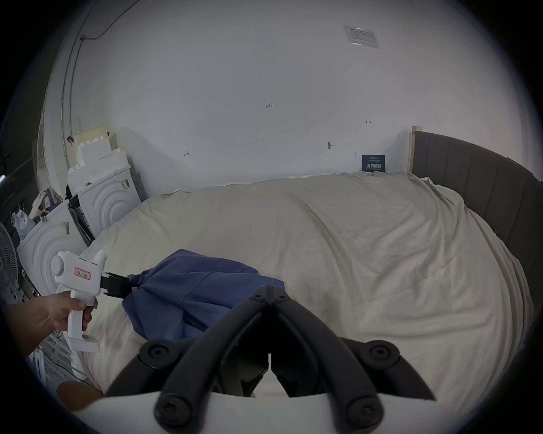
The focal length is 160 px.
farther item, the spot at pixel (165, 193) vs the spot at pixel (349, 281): the spot at pixel (165, 193)
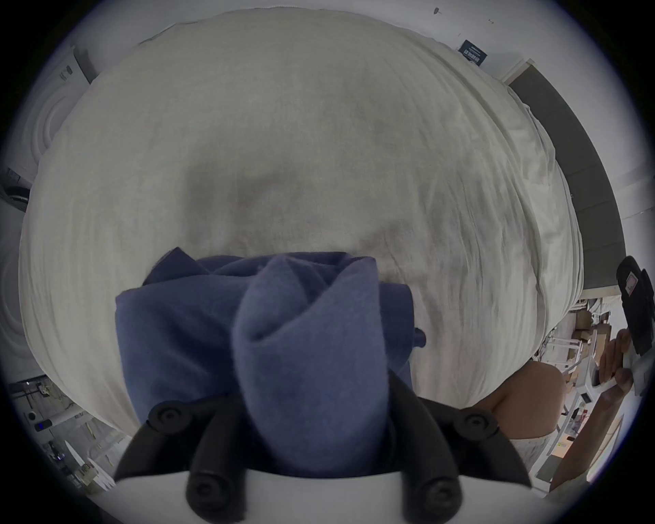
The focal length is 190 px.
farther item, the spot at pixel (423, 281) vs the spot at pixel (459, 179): the spot at pixel (459, 179)
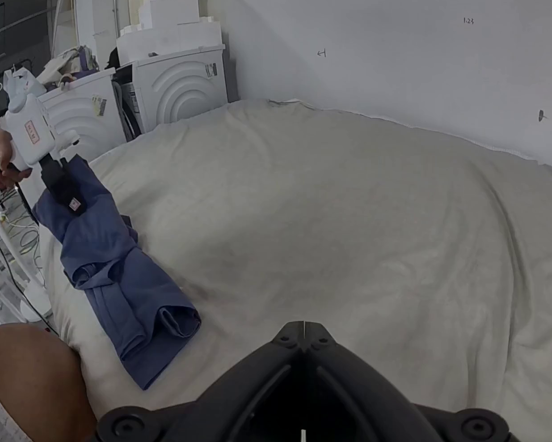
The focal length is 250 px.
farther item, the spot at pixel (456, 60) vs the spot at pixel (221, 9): the spot at pixel (221, 9)
